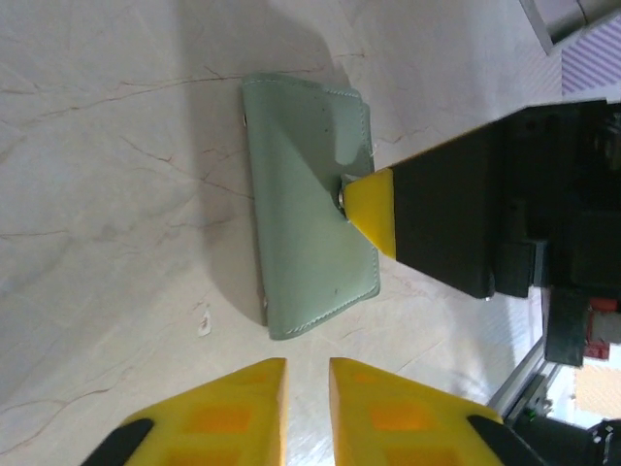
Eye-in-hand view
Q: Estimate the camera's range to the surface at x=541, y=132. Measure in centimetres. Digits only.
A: 11.0
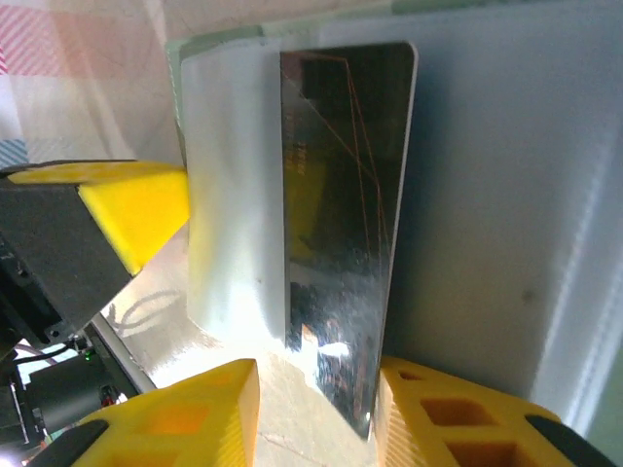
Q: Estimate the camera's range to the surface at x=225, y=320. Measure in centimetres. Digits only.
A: 15.1
